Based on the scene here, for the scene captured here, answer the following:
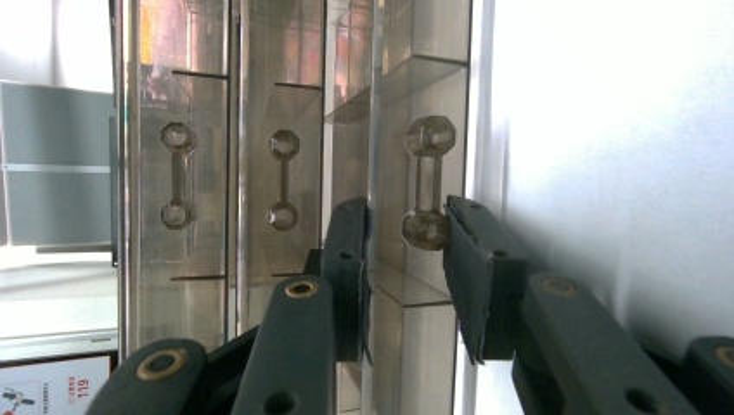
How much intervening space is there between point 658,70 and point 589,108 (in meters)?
0.014

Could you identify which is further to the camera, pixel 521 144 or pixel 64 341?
pixel 64 341

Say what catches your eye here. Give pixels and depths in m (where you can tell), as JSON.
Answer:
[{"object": "clear drawer handle", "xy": [428, 173]}, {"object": "box", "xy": [279, 104], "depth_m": 0.138}]

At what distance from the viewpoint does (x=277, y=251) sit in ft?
0.463

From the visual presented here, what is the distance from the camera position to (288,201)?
13.7cm

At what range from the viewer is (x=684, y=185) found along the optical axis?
2.43 inches

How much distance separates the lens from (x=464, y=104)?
0.340 ft

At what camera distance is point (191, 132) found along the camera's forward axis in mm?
124

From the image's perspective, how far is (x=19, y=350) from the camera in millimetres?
1087

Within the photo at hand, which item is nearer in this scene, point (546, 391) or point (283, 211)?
point (546, 391)

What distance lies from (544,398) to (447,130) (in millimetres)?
58

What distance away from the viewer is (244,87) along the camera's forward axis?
0.439ft

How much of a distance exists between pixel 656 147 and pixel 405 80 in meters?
0.059

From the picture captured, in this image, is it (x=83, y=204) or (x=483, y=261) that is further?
(x=83, y=204)

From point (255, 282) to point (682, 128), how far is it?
0.129 m

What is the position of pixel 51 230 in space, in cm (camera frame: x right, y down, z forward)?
(-130.1, 9.4, 153.2)

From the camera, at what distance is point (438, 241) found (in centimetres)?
9.0

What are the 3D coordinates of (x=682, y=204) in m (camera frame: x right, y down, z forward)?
(0.053, -0.001, 0.062)
